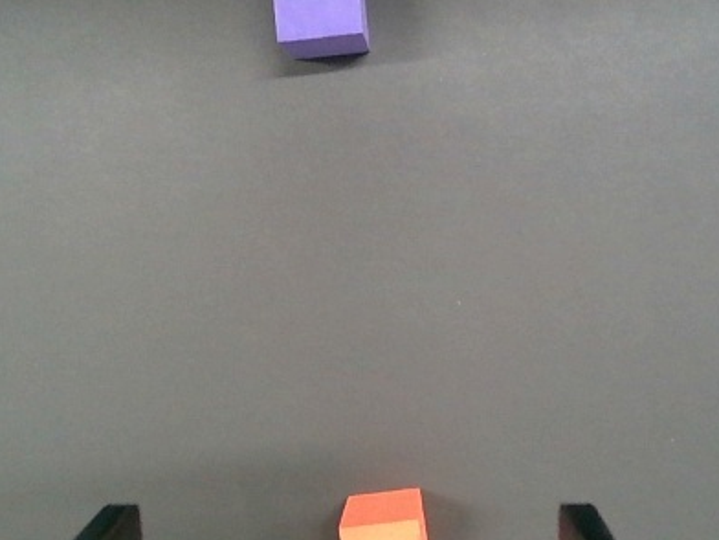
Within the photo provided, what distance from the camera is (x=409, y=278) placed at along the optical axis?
22.10 inches

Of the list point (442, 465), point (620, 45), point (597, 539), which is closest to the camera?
point (597, 539)

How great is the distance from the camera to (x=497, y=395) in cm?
56.2

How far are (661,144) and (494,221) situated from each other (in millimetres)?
139

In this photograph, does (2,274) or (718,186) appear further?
(2,274)

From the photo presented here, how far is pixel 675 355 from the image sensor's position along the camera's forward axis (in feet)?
1.788

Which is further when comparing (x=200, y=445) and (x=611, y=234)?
(x=200, y=445)

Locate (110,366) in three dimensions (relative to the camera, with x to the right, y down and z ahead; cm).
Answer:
(-20.5, 8.0, 59.2)

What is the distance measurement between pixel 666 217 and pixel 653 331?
0.089 m

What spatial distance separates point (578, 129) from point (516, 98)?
0.053m

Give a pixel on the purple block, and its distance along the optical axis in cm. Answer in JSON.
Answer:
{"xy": [320, 0], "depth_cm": 49.3}

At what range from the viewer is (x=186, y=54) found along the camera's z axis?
1.855ft

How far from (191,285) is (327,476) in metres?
0.191

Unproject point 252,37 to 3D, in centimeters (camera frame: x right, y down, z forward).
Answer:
(-8.3, -18.1, 55.9)

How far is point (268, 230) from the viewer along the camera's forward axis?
570 mm

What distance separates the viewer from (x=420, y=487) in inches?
22.59

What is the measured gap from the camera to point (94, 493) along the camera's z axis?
0.602m

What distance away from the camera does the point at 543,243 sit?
0.549 meters
